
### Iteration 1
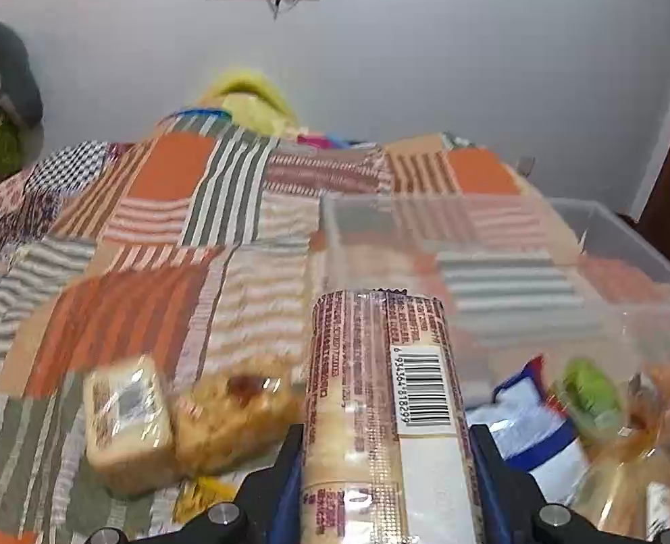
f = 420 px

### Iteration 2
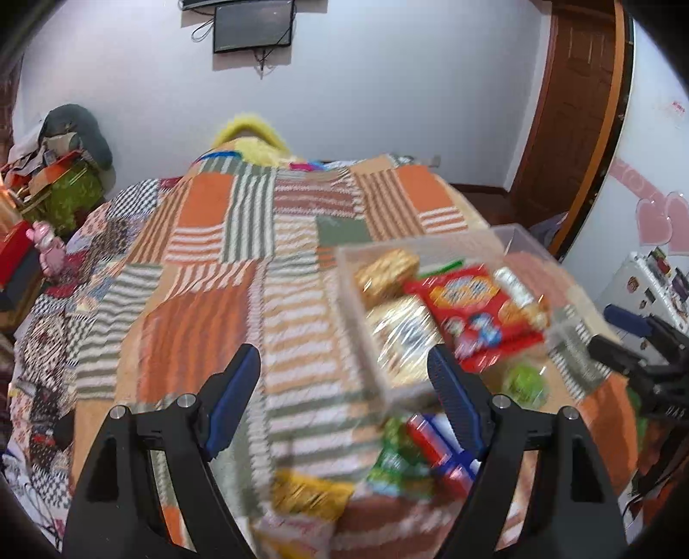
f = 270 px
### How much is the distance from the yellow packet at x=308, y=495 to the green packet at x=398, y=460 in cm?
7.5

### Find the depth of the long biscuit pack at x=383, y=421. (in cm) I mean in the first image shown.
9.2

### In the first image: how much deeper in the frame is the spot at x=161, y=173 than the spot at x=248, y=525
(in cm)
55.4

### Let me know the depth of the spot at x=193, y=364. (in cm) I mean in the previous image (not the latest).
28.6

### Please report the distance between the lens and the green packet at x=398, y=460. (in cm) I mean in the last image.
16.3

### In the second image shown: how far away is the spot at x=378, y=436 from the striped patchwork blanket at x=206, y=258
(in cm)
42.6

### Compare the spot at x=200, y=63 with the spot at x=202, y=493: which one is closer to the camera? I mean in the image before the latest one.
spot at x=202, y=493

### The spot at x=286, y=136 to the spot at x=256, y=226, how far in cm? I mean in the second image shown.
110.0

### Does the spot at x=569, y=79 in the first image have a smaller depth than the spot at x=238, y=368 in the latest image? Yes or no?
no

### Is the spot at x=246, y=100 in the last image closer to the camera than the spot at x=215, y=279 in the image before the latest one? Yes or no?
no

